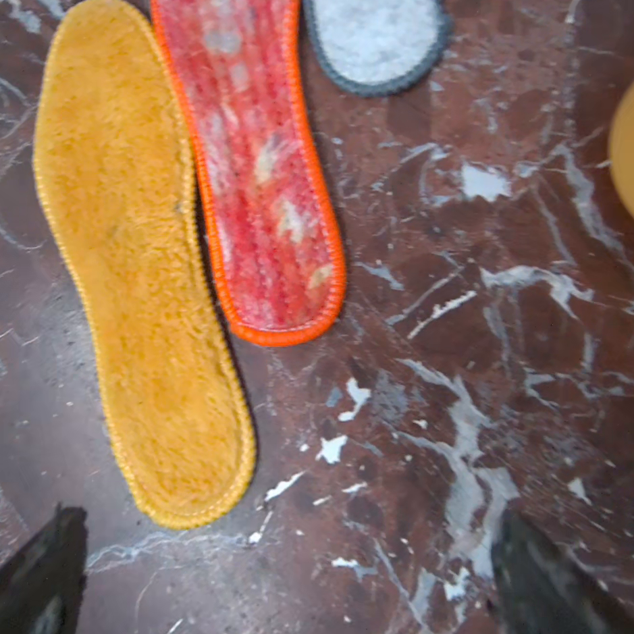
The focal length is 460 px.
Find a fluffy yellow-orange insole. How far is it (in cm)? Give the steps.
Pixel: (113, 143)
Opposite edges: (78, 5), (192, 527)
Apparent size = √((192 − 78)² + (527 − 5)²) = 534 px
Physical size ≈ 24.0 cm
Distance from the camera = focal length × physical size / apparent size = 460 × 24.0 / 534 = 20.7 cm
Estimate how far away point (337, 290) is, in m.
0.194
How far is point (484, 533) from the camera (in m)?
0.178
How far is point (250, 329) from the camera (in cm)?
19.7
